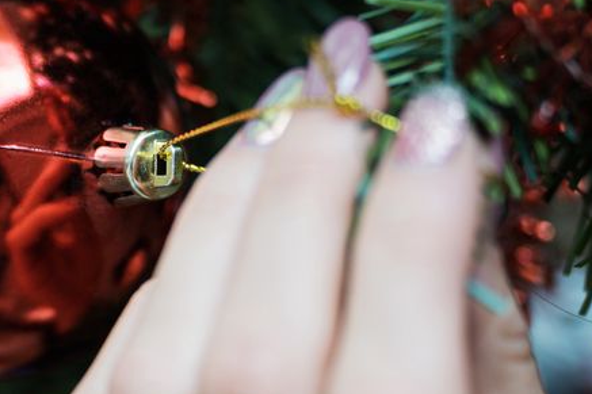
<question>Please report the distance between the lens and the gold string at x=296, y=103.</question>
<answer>Approximately 0.26 metres.</answer>
